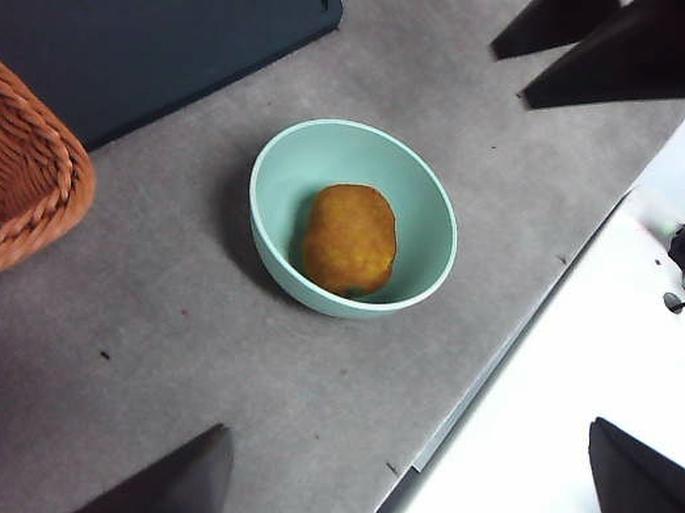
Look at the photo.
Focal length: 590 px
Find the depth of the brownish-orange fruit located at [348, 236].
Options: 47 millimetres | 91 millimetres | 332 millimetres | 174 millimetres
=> 332 millimetres
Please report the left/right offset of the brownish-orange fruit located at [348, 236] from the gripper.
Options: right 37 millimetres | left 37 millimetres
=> left 37 millimetres
